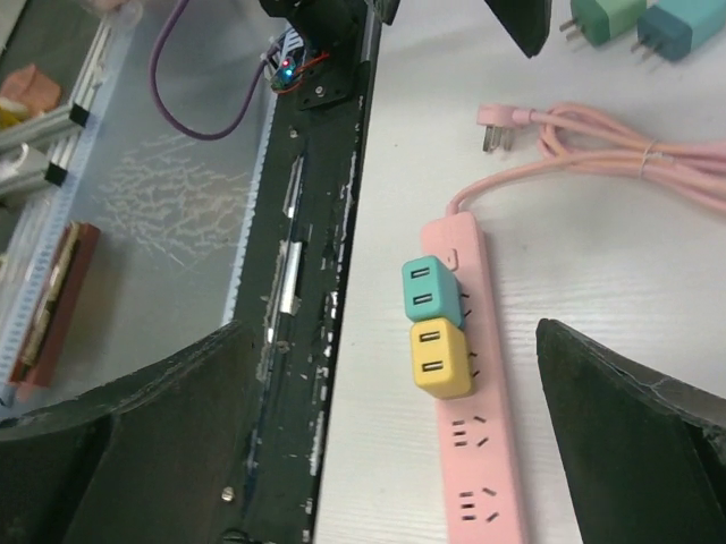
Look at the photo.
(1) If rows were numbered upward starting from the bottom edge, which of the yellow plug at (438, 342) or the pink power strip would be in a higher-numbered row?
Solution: the yellow plug
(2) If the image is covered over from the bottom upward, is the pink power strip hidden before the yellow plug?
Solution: yes
